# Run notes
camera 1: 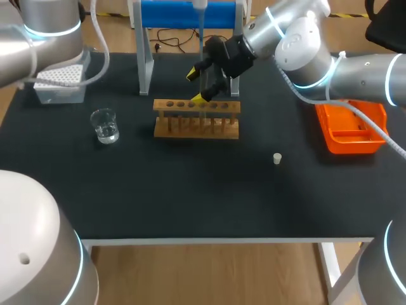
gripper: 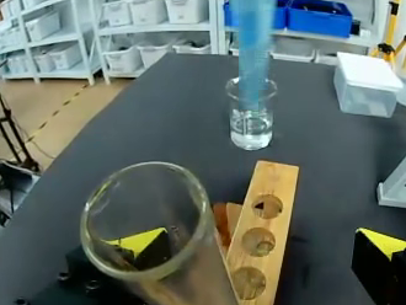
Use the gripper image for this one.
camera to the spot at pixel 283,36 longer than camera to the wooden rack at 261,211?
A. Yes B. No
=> A. Yes
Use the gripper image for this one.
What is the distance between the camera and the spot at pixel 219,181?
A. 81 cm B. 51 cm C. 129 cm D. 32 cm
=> D. 32 cm
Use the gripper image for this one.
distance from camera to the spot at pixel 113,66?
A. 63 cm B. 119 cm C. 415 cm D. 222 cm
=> D. 222 cm
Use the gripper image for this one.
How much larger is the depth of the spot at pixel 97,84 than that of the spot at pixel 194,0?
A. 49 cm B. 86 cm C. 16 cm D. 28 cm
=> B. 86 cm
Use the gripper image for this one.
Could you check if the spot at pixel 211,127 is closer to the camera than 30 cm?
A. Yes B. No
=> B. No
